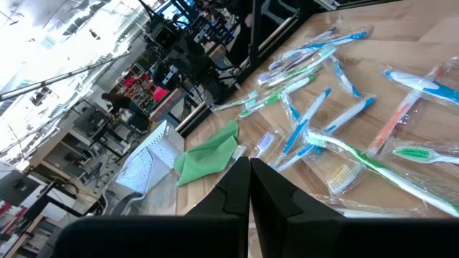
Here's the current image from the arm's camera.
Measured directly from the gripper's fingertips, is the green cloth seen at x=201, y=161 more than 20 centimeters away? Answer yes or no. -> Yes.
Which horizontal direction in the frame leads the toothbrush seen at x=418, y=154 to the green cloth seen at x=201, y=161? -> left
Thinking about the toothbrush seen at x=418, y=154, would the green cloth seen at x=201, y=161 need to go farther away from the camera or closer to the camera to end up in the same spot? -> closer
